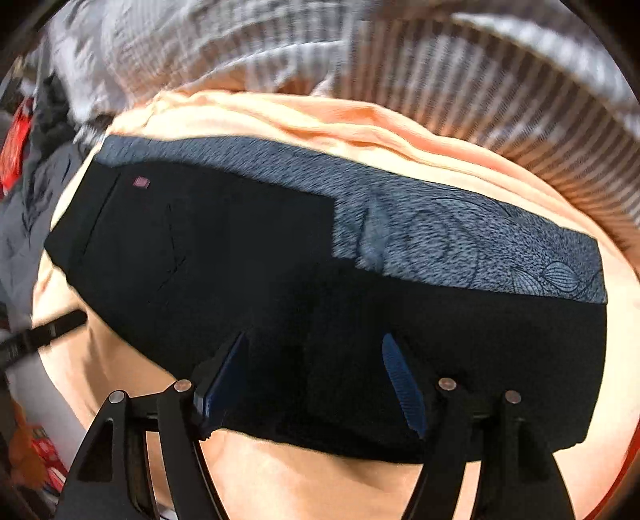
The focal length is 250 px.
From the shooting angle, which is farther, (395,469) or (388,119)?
(388,119)

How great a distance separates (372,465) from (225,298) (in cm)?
14.2

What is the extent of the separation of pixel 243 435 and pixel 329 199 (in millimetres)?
171

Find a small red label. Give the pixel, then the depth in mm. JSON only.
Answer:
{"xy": [141, 182], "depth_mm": 190}

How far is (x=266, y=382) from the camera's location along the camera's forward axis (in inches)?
5.30

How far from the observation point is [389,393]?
0.399 feet

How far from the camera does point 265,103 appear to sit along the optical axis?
18.8 centimetres

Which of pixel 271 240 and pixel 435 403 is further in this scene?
pixel 271 240

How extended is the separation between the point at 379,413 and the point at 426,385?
63 millimetres

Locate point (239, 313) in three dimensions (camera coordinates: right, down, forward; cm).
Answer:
(-4.8, 2.6, 14.9)

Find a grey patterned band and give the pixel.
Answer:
[459,248]

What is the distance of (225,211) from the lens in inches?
6.74

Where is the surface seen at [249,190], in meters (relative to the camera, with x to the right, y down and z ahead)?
(-0.050, -0.062, 0.175)

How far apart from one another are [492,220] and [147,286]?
0.867 ft

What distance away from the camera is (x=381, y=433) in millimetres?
115

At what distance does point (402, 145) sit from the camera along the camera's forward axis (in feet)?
0.581

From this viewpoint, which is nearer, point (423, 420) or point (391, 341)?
point (423, 420)

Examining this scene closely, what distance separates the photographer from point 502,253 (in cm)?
13.7

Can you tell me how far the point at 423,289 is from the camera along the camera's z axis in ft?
0.471
